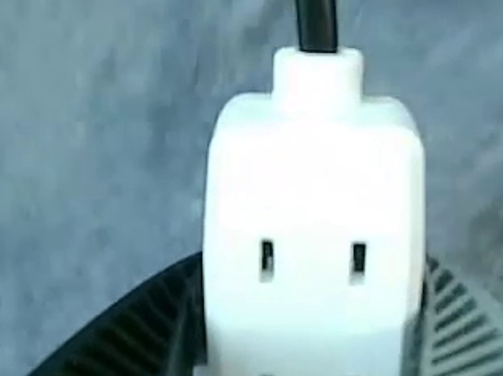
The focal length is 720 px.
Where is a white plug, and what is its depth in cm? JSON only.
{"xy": [315, 164], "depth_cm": 10.2}
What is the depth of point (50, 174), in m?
0.160
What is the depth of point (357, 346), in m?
0.109
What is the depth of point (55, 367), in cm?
9.7
